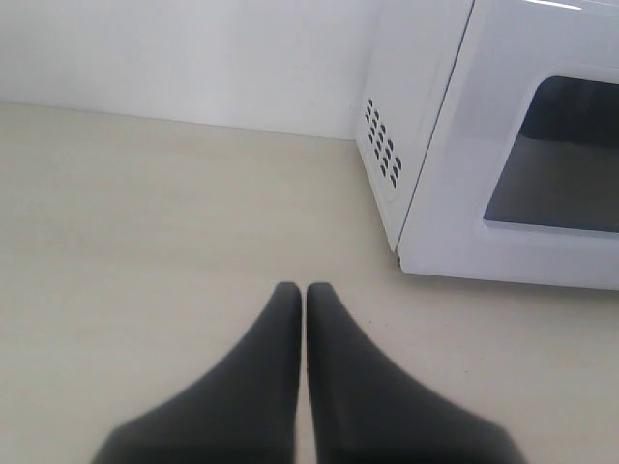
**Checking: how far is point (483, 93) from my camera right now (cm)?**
About 33.3 centimeters from the camera.

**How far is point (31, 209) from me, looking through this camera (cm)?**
I'd estimate 44.9 centimeters.

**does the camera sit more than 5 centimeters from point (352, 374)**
Yes.

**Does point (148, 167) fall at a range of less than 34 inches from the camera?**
Yes.

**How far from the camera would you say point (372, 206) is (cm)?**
About 53.3 centimeters.

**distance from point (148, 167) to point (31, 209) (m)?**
About 0.128 meters.

